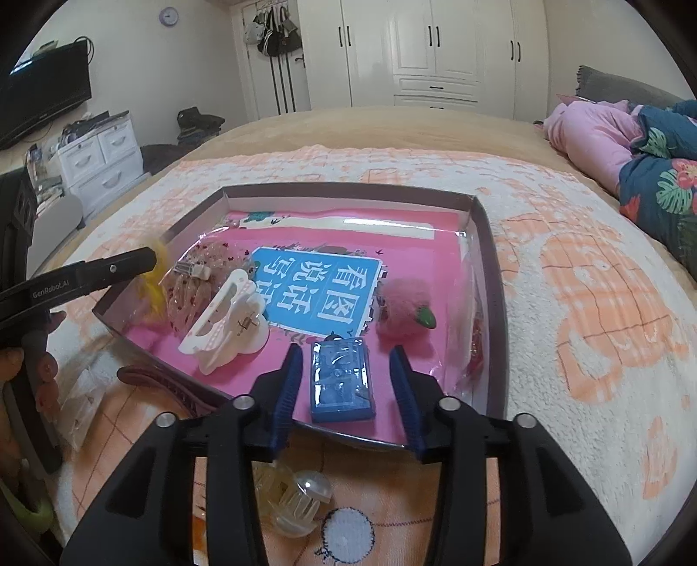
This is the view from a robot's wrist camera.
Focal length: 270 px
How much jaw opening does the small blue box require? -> I'd put it at 29 mm.
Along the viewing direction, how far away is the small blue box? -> The depth is 124 mm.
